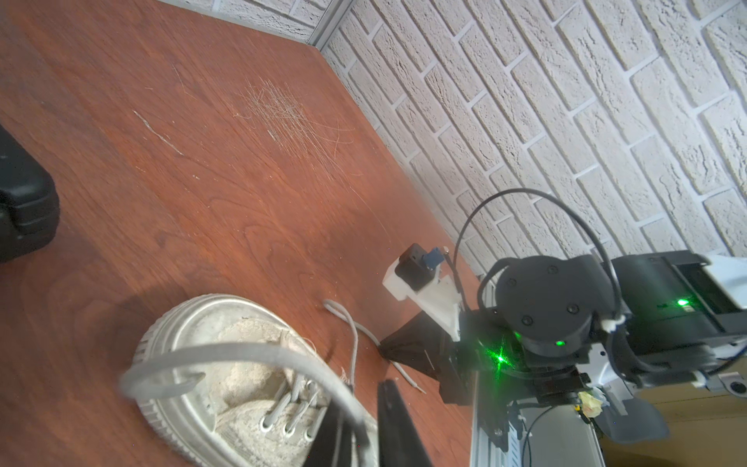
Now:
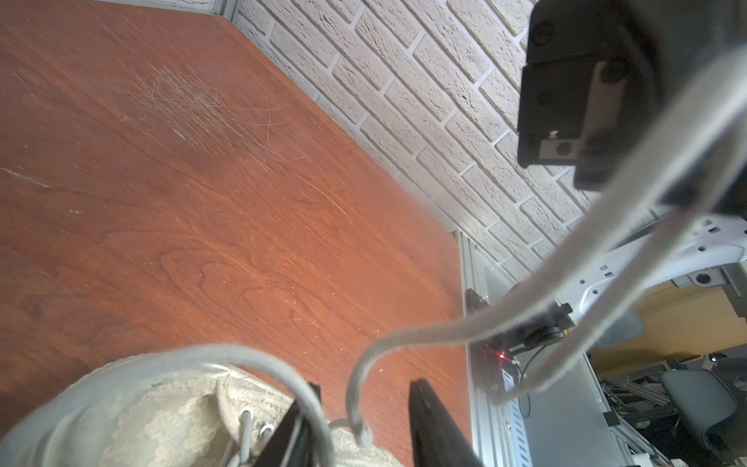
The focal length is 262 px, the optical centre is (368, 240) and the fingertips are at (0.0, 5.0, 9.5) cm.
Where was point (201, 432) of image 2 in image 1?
[262, 369]
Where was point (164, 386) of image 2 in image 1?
[248, 321]
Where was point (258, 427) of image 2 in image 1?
[306, 379]
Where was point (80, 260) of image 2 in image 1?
[194, 214]
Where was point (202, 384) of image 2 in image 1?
[272, 331]
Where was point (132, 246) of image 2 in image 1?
[228, 213]
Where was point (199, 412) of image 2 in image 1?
[267, 349]
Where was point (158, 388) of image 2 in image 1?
[245, 322]
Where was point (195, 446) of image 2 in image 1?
[256, 379]
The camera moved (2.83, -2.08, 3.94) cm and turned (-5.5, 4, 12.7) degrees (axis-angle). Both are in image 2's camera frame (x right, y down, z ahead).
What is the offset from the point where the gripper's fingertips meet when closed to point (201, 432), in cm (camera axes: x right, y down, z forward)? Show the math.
Match in image 1: (262, 369)
Lens distortion: small
With the camera's turn undone = (262, 369) rotated by (5.5, -4, -12.7) degrees = (274, 364)
Parallax in x = 274 - 201 = 73 px
Pixels from centre = 274 - 368 = -94 px
Depth = (focal length * move right - pixels from centre * move ahead) / parallax = (262 * 2.83 - (-94) * 3.94) / 73 = (741.46 - (-370.36)) / 73 = 1111.82 / 73 = 15.2 cm
Right of the camera ~ -9.7 cm
Down from the camera ~ 10.4 cm
From the fingertips = (right, down, depth) - fingertips = (-9.7, 10.4, 15.2) - (0.0, 5.0, 9.5) = (-9.7, 5.4, 5.7) cm
Between the fingers? no
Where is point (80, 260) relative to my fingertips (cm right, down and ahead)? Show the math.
Match in image 1: (194, 214)
Lens distortion: small
With the camera's turn undone = (194, 214) rotated by (5.5, -4, -12.7) degrees = (161, 230)
Parallax in x = 161 - 80 = 81 px
Pixels from centre = 161 - 368 = -207 px
Depth = (focal length * move right - pixels from centre * move ahead) / parallax = (262 * 2.83 - (-207) * 3.94) / 81 = (741.46 - (-815.58)) / 81 = 1557.04 / 81 = 19.2 cm
Right of the camera ~ -21.2 cm
Down from the camera ~ 1.3 cm
From the fingertips = (right, down, depth) - fingertips = (-21.2, 1.3, 19.2) - (0.0, 5.0, 9.5) = (-21.2, -3.7, 9.7) cm
Between the fingers? no
